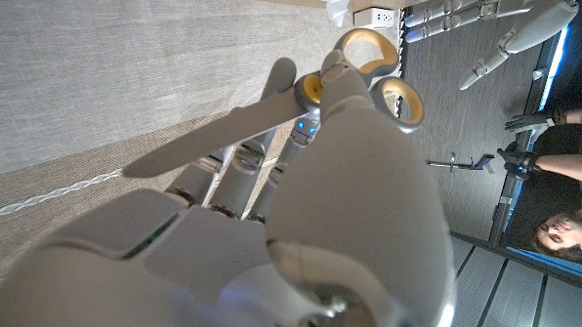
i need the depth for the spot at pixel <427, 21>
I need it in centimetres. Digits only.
34.5
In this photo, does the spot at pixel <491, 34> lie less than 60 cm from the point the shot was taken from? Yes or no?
no
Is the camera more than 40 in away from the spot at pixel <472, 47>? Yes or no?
yes
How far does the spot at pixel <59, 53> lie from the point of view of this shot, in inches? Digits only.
14.1
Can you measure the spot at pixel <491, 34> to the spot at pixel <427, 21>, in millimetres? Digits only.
1664
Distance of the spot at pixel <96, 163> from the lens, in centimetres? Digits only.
41.3
